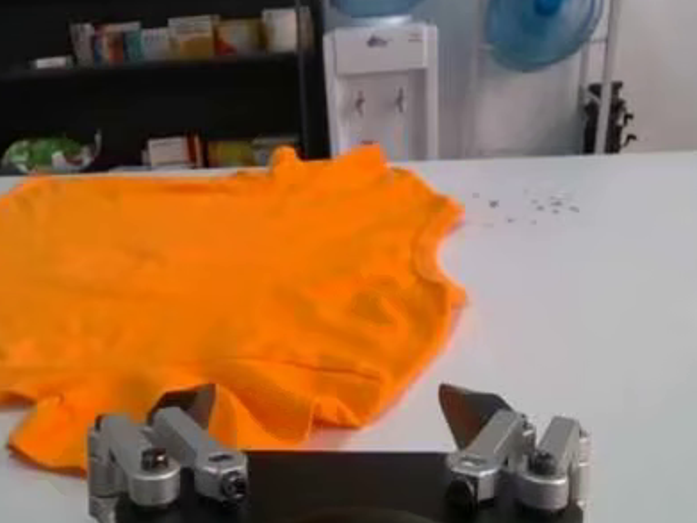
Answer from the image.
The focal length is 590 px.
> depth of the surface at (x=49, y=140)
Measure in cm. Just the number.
200.1
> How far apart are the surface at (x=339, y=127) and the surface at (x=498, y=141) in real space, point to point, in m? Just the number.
0.598
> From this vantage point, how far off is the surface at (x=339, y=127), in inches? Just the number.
64.7
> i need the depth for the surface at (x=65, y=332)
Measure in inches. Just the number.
15.6
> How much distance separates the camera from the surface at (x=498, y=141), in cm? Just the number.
195.5
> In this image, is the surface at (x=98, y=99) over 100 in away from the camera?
No.
